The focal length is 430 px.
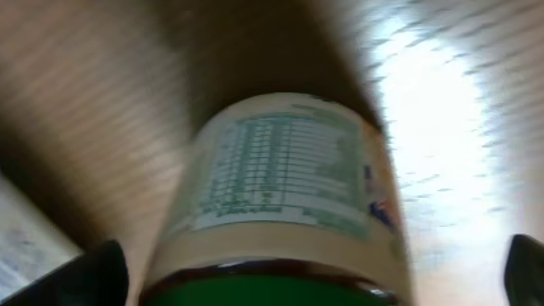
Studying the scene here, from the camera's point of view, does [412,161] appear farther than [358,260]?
Yes

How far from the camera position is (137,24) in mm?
118

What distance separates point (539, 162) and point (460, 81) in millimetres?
46

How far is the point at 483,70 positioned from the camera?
11.5 centimetres

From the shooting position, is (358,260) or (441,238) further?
(441,238)

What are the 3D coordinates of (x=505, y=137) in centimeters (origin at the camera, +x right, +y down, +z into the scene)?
(7.4, -0.5, 13.1)

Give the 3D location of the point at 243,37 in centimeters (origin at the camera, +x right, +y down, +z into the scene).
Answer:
(-0.8, -3.2, 11.7)

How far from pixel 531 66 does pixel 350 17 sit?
0.054 metres

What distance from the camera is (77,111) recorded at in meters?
0.142

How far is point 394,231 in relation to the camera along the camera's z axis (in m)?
0.102

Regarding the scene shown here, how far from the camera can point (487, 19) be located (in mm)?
105

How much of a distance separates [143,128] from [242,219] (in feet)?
0.219

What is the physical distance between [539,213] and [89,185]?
0.167 metres

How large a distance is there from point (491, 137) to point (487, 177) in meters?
0.018

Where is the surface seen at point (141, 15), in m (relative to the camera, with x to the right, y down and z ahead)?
(-0.035, -0.037, 0.116)

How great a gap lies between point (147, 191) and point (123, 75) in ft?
0.167

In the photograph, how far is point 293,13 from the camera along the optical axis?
111 mm

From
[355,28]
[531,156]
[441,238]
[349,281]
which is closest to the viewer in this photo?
[349,281]

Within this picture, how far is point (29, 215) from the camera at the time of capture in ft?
0.491

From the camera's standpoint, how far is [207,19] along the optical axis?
0.115 metres

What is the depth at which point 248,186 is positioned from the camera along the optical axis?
0.099 meters

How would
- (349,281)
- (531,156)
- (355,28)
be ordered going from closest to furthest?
(349,281), (355,28), (531,156)

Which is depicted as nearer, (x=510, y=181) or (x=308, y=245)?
(x=308, y=245)
